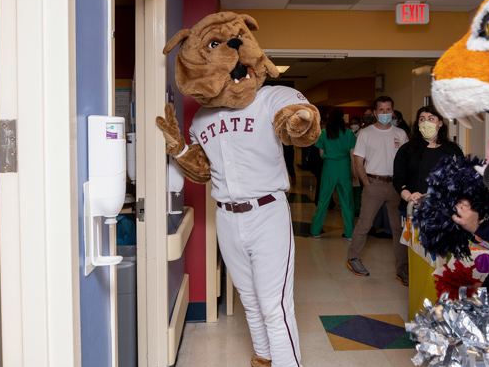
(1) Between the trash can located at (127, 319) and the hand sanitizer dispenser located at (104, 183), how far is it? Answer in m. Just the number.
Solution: 1.84
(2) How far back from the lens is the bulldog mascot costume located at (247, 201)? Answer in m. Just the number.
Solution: 3.84
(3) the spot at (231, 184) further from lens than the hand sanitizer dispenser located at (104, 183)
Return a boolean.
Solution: true
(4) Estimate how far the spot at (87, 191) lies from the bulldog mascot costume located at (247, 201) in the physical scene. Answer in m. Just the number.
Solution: 1.33
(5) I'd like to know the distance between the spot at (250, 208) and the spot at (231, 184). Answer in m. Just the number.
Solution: 0.14
